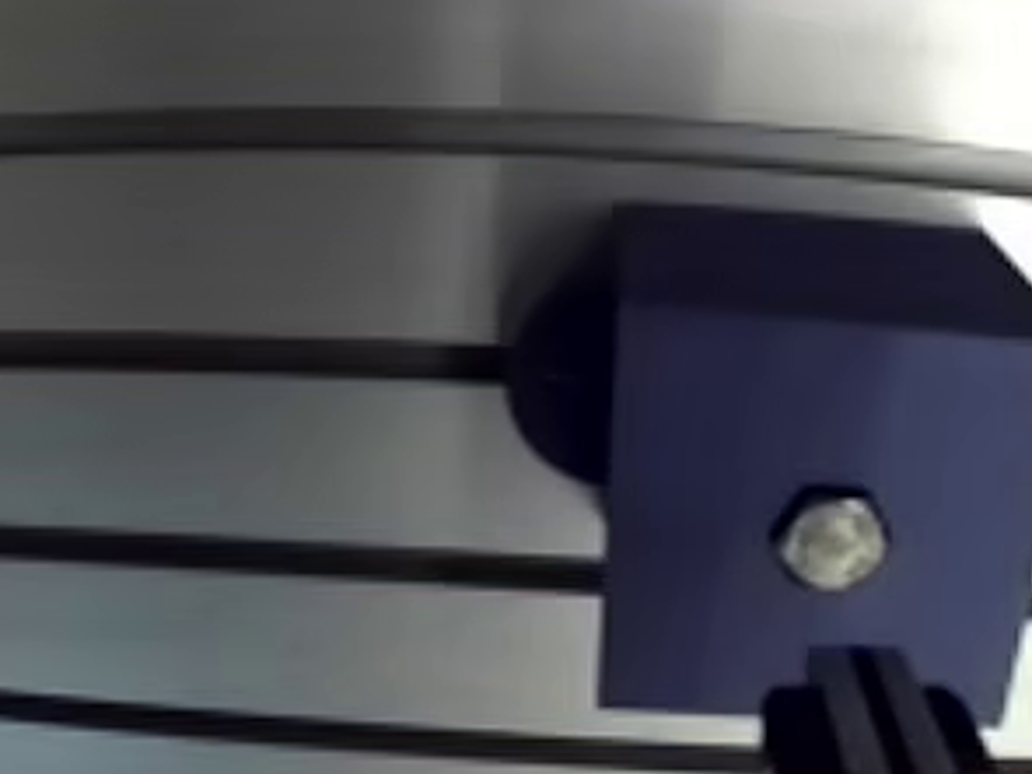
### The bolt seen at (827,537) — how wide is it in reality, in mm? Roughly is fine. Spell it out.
Nineteen millimetres.

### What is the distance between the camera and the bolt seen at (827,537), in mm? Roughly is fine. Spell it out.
Two hundred eighteen millimetres.

